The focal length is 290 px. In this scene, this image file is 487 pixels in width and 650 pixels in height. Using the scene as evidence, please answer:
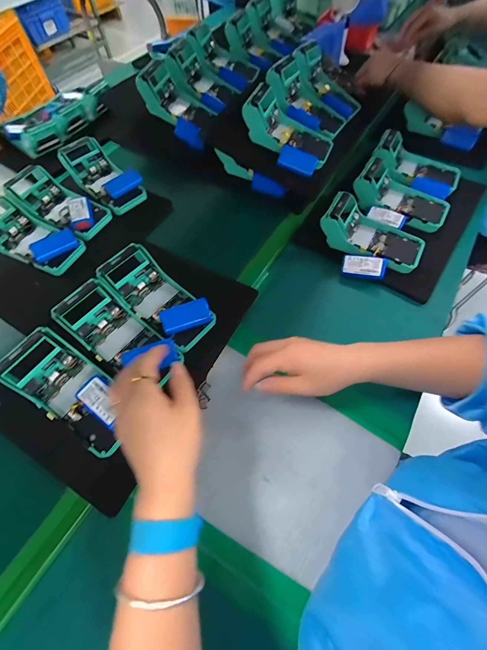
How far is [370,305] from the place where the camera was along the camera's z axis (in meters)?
0.492

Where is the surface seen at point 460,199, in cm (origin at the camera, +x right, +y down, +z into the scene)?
(42.3, -24.6, 56.3)

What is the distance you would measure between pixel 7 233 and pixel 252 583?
0.618m

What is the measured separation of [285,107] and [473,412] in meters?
0.606

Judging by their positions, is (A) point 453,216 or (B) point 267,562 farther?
(A) point 453,216

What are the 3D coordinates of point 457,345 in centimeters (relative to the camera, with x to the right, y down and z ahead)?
(24.4, 2.3, 32.9)

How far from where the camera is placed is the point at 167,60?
23.99 inches

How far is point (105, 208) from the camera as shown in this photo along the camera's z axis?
53.0 centimetres

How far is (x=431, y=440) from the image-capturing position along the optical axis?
83.1 centimetres

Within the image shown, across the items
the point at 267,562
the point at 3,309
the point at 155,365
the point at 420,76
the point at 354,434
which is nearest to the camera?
the point at 155,365

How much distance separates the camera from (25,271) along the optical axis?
1.579ft

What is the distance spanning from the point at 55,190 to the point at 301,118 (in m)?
0.488

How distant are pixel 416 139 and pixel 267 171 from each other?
459 mm

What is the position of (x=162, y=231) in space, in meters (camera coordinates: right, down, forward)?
(-0.163, -0.188, 0.579)

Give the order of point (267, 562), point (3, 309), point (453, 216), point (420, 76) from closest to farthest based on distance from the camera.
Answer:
point (267, 562)
point (3, 309)
point (453, 216)
point (420, 76)

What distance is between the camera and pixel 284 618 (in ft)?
0.959

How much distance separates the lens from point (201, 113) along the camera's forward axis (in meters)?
0.640

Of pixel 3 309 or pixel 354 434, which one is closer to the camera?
pixel 354 434

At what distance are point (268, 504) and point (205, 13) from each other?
1929mm

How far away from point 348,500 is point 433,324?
29.9cm

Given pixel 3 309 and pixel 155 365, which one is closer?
pixel 155 365

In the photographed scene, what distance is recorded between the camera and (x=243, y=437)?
0.370m

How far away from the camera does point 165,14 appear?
1.688m
